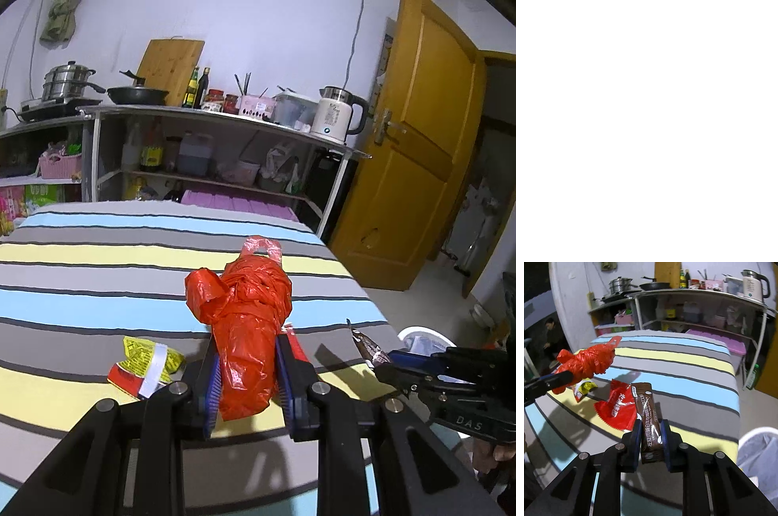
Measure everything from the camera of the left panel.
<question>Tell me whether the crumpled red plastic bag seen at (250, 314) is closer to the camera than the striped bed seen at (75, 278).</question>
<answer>Yes</answer>
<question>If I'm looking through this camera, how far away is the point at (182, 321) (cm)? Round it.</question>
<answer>22 cm</answer>
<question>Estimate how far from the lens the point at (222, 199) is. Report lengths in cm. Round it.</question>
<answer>112 cm</answer>
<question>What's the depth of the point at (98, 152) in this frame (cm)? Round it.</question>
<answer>77 cm</answer>
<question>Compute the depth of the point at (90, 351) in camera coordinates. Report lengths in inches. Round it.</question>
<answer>6 in</answer>
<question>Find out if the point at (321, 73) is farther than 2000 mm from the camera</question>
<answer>No</answer>
